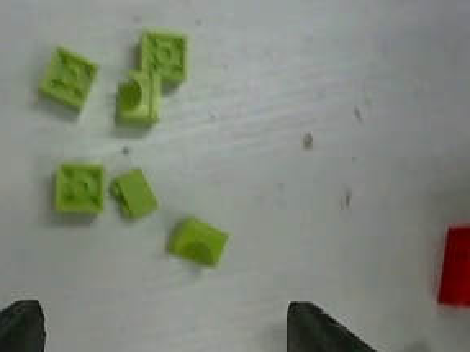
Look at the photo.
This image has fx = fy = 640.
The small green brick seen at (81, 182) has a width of 1.5 centimetres.
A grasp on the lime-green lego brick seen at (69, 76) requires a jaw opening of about 1.6 centimetres.
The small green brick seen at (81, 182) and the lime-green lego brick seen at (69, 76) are 3.7 centimetres apart.
